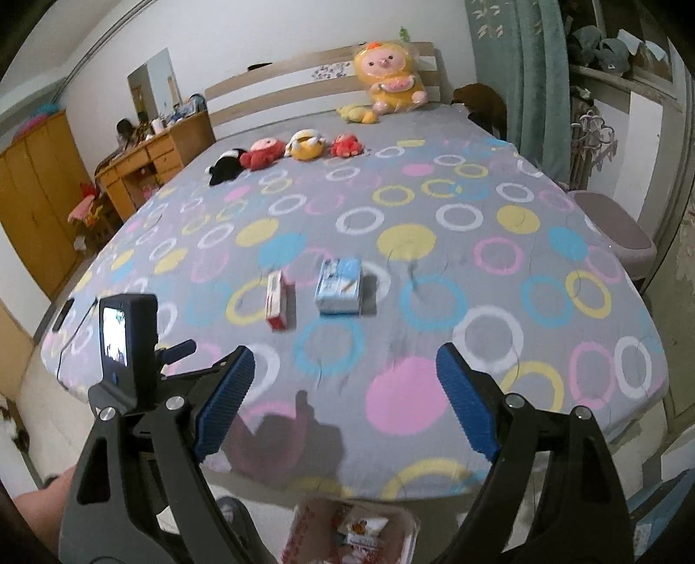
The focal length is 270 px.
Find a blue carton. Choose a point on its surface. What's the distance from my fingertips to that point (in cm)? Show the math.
Where the fingertips would meet: pixel (349, 352), depth ≈ 12.9 cm
Blue carton: pixel (339, 288), depth ≈ 38.5 cm
Forward = object depth − fingertip depth = 38.5 − 12.9 = 25.6 cm
Right of the fingertips ≈ -1.4 cm
Down from the fingertips ≈ -2.2 cm
Straight-line distance = √(forward² + right² + down²) = √(25.6² + (-1.4)² + (-2.2)²) = 25.7 cm
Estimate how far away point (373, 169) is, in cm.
77.8
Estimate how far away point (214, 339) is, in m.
0.401
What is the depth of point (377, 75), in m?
1.248
